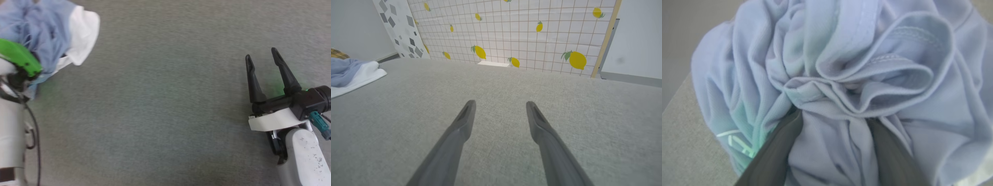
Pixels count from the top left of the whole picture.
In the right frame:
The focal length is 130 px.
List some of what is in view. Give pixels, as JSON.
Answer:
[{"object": "shirt", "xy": [718, 76]}, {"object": "garment", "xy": [843, 64]}]

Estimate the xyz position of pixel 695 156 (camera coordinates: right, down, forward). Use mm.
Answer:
(-124, 65, 110)

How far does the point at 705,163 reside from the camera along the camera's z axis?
0.353ft

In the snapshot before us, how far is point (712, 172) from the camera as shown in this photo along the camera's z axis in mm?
106

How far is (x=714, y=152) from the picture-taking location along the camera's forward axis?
0.350 ft

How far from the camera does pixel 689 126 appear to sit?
0.114 meters

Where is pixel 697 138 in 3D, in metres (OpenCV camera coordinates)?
(-0.122, 0.048, 0.111)

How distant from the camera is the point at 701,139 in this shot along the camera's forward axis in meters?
0.110

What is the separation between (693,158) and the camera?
111mm

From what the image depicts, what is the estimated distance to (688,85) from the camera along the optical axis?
122 mm

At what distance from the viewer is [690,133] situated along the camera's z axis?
11.4 centimetres
